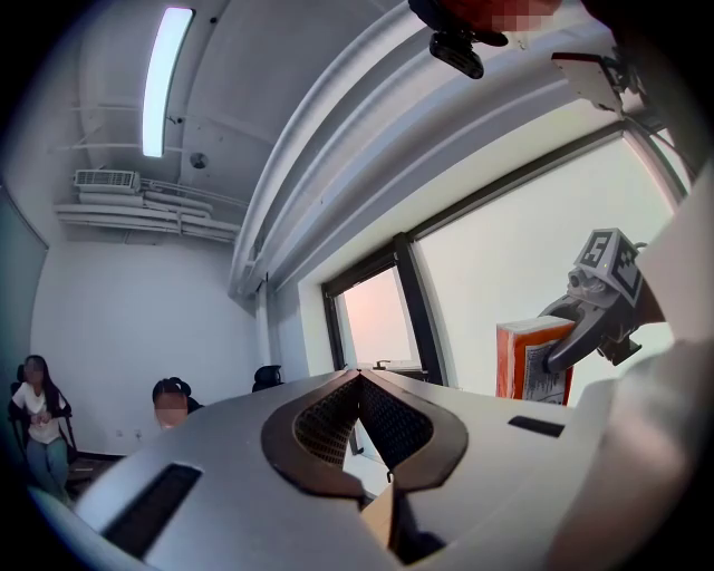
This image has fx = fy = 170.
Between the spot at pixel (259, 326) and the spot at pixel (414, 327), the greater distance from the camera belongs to the spot at pixel (259, 326).
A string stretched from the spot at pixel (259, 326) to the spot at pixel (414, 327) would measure 161.9 cm.
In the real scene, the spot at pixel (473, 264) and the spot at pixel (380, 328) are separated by 75.5 cm, point to point.
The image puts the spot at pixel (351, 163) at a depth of 78.9 cm.
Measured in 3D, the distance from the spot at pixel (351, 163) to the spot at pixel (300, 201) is 35.0 cm.
